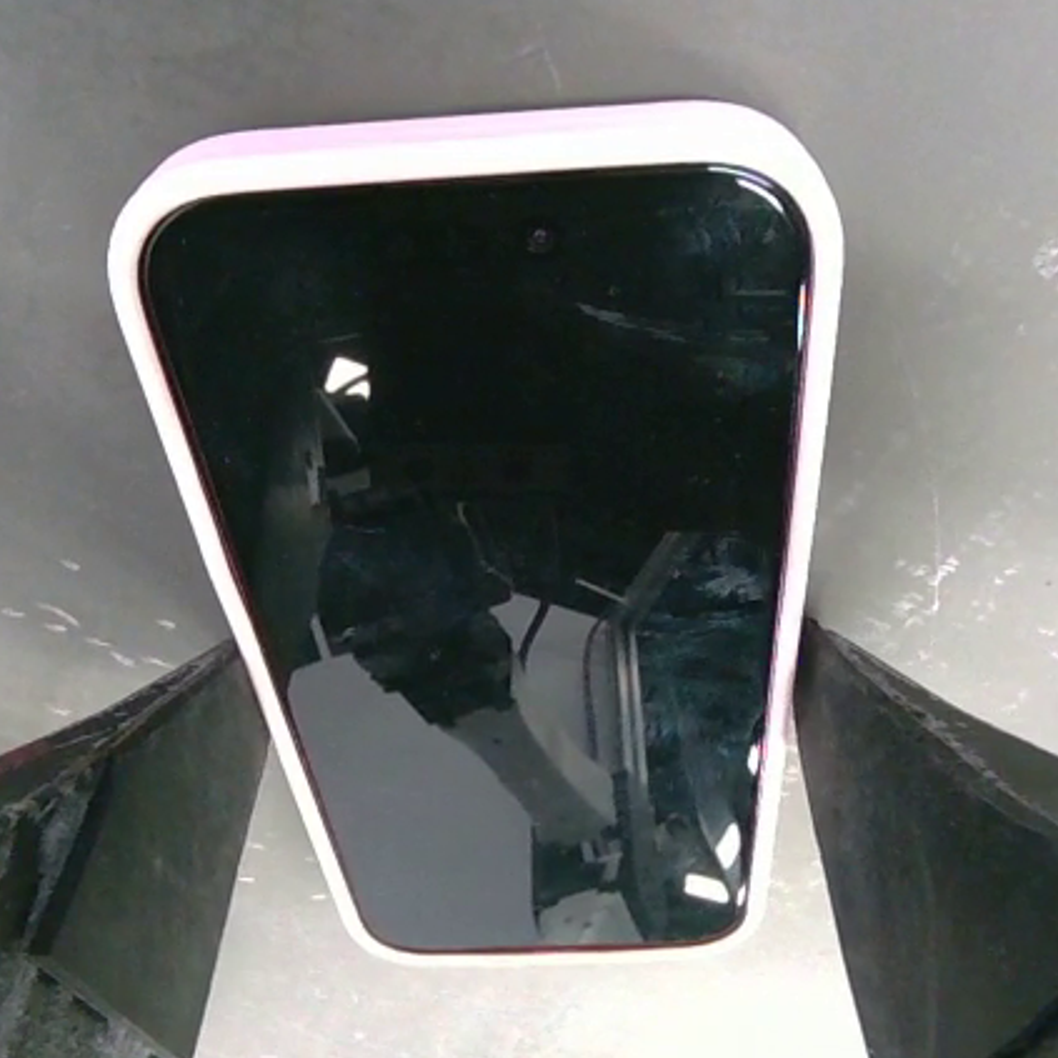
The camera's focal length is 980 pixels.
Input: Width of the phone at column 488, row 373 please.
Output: 8.0 centimeters
